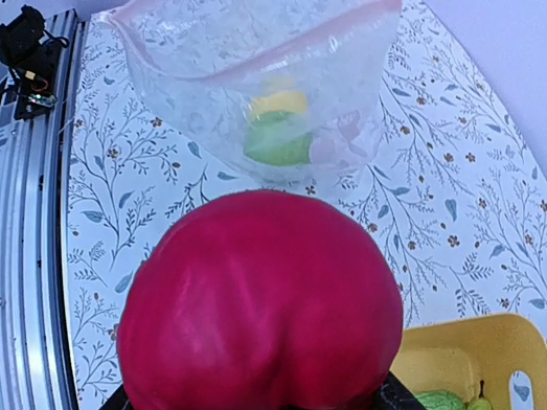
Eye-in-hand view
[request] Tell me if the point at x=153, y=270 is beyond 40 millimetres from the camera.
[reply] yes
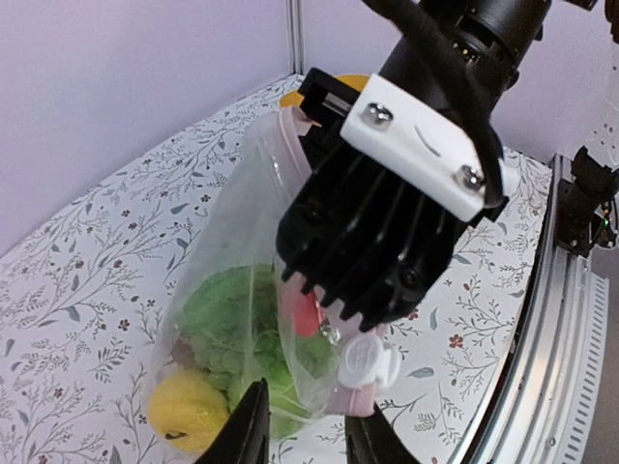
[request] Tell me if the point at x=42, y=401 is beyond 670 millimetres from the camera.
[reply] no
